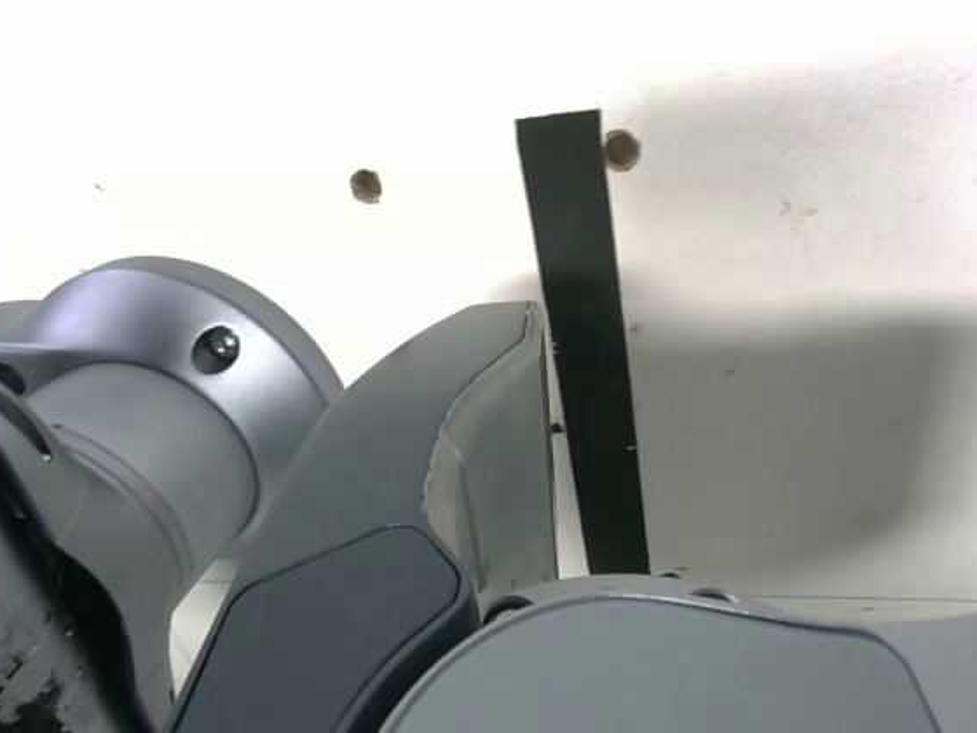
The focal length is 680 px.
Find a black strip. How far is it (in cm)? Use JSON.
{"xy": [560, 147], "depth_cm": 15.9}
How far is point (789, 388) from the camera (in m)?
0.179
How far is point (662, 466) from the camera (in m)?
0.197
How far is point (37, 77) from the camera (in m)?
0.172
